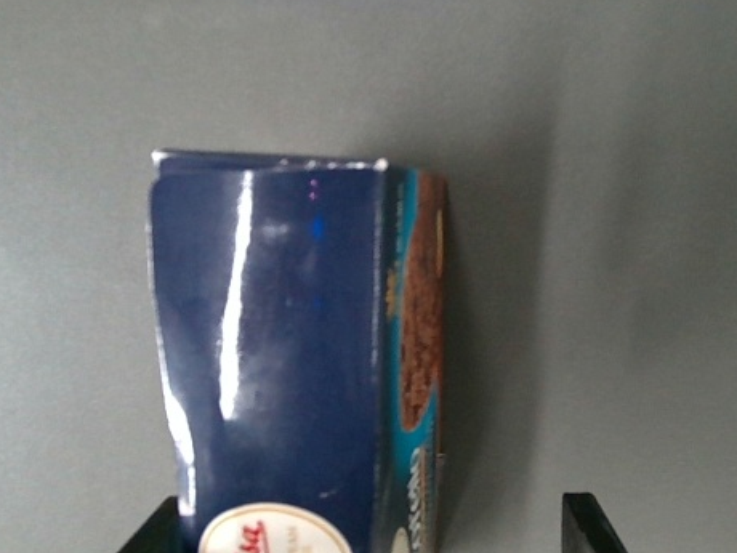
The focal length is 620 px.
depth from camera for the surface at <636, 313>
about 0.205 metres
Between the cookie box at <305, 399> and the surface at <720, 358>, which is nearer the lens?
the cookie box at <305, 399>
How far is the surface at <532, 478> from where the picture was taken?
about 0.221 metres
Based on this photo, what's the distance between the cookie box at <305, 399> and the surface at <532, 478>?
about 0.146 metres
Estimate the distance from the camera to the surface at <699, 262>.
about 0.199 metres
